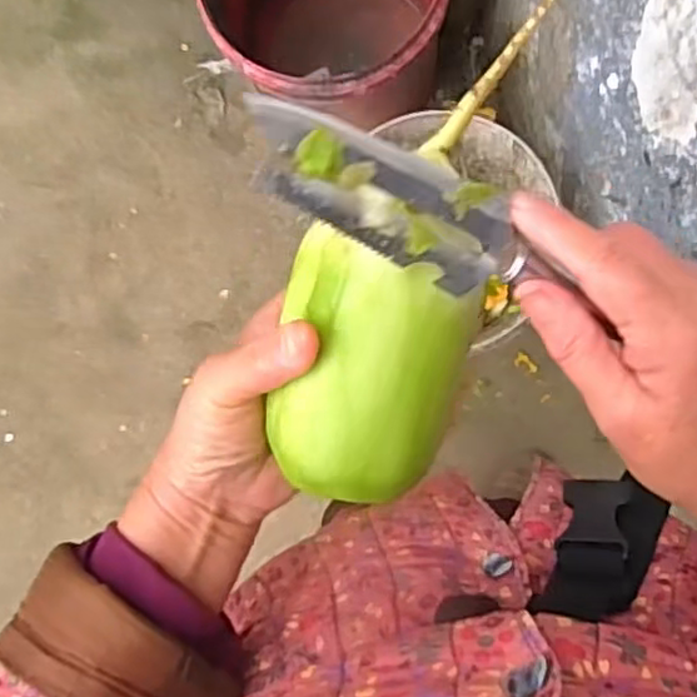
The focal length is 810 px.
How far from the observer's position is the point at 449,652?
0.919 ft

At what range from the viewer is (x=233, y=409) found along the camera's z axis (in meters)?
0.349

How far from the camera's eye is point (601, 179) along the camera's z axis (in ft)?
3.194

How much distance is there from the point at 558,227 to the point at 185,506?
0.661 ft

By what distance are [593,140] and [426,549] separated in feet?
2.261

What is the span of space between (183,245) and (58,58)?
368 millimetres

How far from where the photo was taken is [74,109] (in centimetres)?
135.3

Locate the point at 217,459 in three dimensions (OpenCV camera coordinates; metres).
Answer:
(-0.055, 0.047, 0.362)

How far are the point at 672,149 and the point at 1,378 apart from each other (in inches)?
42.67

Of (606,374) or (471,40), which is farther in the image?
(471,40)

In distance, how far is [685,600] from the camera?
0.382 m

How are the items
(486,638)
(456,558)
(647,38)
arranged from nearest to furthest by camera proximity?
(486,638)
(456,558)
(647,38)

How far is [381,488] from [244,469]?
0.214 ft

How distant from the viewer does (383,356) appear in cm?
32.2

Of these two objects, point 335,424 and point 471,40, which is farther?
point 471,40

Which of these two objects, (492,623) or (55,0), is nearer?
(492,623)

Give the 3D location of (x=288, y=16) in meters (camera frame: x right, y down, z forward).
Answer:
(-0.090, -0.509, 1.236)

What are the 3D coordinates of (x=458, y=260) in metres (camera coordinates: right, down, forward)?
(0.042, -0.034, 0.307)

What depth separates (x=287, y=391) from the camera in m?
0.339

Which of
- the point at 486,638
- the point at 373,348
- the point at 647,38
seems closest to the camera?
the point at 486,638

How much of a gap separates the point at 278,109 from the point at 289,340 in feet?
0.283

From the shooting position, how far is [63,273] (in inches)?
52.90

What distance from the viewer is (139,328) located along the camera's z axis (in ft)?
4.463
